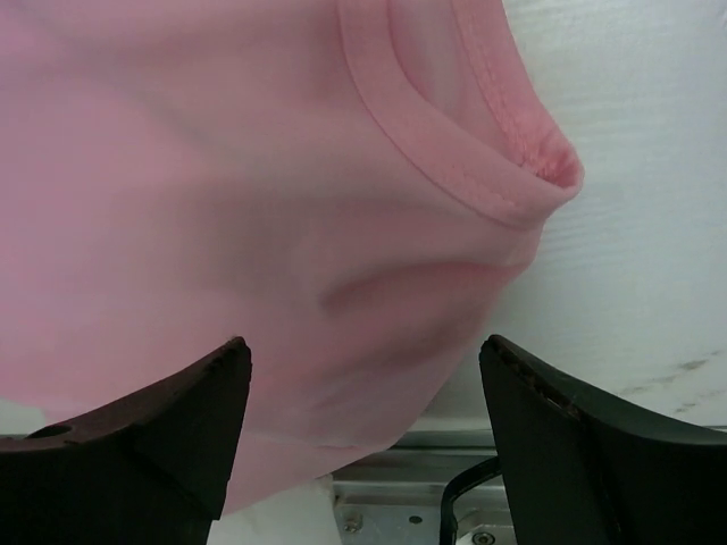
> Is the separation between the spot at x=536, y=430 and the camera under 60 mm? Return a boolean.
false
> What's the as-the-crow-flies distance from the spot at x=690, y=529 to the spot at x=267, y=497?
201 mm
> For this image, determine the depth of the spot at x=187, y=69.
133 mm
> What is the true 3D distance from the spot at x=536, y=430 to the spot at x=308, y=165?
100 mm
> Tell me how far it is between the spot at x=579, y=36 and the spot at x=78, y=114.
154 mm
